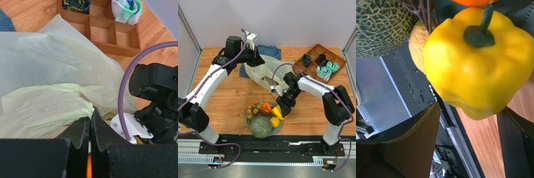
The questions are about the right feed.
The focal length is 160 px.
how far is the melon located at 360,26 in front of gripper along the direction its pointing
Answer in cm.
3.3 centimeters
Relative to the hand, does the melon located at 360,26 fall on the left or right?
Left
